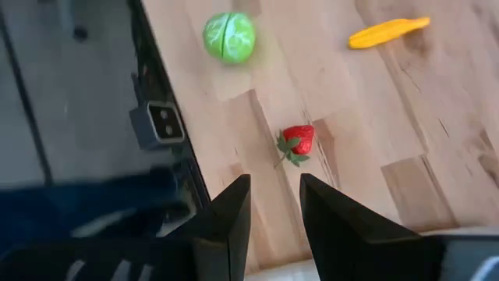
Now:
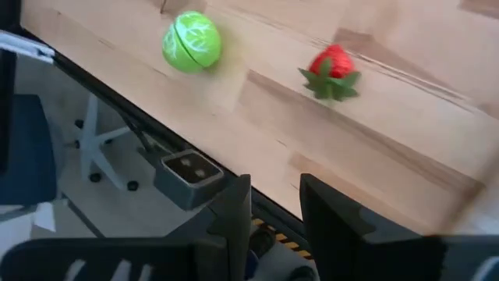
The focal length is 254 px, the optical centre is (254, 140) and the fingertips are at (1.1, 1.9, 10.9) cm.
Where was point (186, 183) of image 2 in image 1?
[155, 132]
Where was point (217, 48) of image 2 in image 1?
[243, 59]
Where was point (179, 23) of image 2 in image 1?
[232, 23]
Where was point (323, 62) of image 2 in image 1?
[295, 138]
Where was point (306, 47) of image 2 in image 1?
[297, 111]
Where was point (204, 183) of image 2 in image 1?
[167, 141]
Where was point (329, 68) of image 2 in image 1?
[294, 144]
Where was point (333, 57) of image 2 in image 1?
[302, 139]
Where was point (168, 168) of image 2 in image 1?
[149, 112]
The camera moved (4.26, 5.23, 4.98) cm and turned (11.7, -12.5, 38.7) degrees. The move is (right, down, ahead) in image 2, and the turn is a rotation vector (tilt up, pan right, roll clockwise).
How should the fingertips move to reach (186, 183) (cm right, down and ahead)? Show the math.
In image 1: (155, 132)
Lens distortion: small
Corrected for the turn = (155, 132) rotated by (-11.7, 12.5, -38.7) degrees = (242, 225)
Parallax in x = 242 − 186 = 56 px
Pixels from centre = 242 − 254 = -12 px
Depth = (focal length × move right − pixels from centre × move ahead) ÷ parallax = (254 × 4.26 − (-12) × 4.98) ÷ 56 = (1082.04 − (-59.76)) ÷ 56 = 1141.8 ÷ 56 = 20.4 cm
Right of the camera = (x − centre x) × depth ÷ focal length = (186 − 254) × 20.4 ÷ 254 = -5.5 cm
Down from the camera = (y − centre y) × depth ÷ focal length = (183 − 140) × 20.4 ÷ 254 = 3.5 cm
From the fingertips = (right, down, depth) − fingertips = (-5.5, 3.5, 20.4) − (1.1, 1.9, 10.9) = (-6.6, 1.6, 9.5) cm
Between the fingers? no
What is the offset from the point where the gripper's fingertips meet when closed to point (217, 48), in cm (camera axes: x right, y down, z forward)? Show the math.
In image 1: (243, 59)
Lens distortion: small
Corrected for the turn = (243, 59) rotated by (-11.7, 12.5, -38.7) degrees = (264, 116)
Parallax in y = 116 − 48 = 68 px
Pixels from centre = 116 − 140 = -24 px
Depth = (focal length × move down − pixels from centre × move ahead) ÷ parallax = (254 × 5.23 − (-24) × 4.98) ÷ 68 = (1328.42 − (-119.52)) ÷ 68 = 1447.94 ÷ 68 = 21.3 cm
Right of the camera = (x − centre x) × depth ÷ focal length = (217 − 254) × 21.3 ÷ 254 = -3.1 cm
Down from the camera = (y − centre y) × depth ÷ focal length = (48 − 140) × 21.3 ÷ 254 = -7.7 cm
From the fingertips = (right, down, depth) − fingertips = (-3.1, -7.7, 21.3) − (1.1, 1.9, 10.9) = (-4.2, -9.6, 10.4) cm
Between the fingers? no
